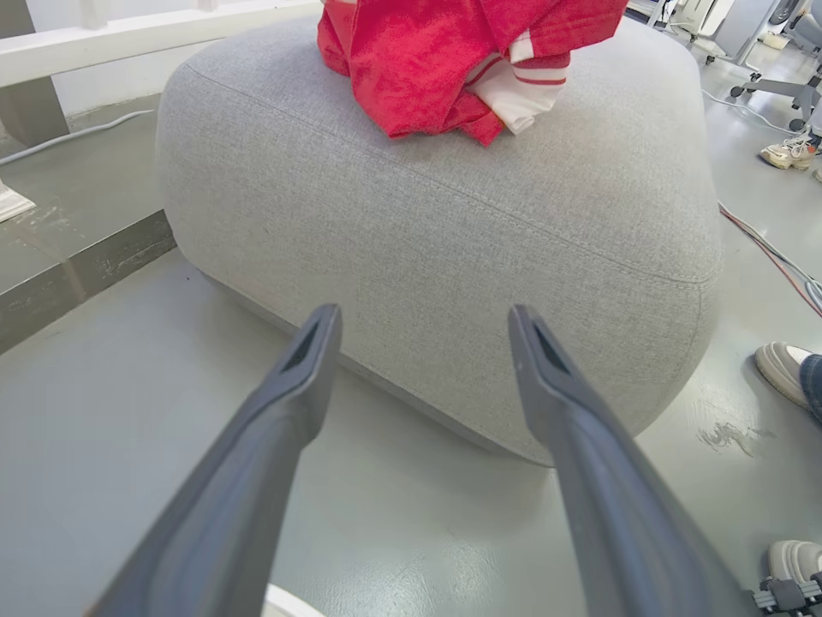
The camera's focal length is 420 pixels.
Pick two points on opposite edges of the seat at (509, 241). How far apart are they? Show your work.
True size ≈ 53.2 cm
Opposite edges: (176, 240), (722, 243)
Size in the image = √((722 - 176)² + (243 - 240)²) = 546 px
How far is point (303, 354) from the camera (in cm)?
9.3
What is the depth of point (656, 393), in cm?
32.1
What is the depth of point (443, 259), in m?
0.326
